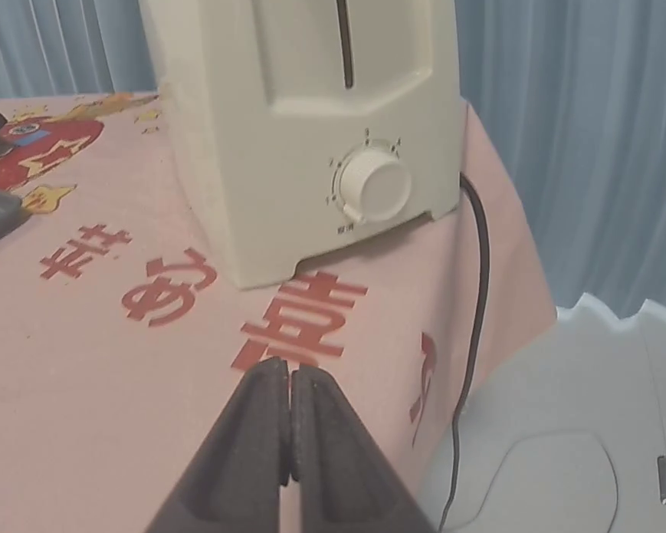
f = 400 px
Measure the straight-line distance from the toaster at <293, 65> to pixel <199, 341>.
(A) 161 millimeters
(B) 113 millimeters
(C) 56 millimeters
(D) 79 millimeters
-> B
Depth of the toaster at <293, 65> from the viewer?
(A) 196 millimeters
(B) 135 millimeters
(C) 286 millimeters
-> B
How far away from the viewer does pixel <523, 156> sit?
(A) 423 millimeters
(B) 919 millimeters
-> B
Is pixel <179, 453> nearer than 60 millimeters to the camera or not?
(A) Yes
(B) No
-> B
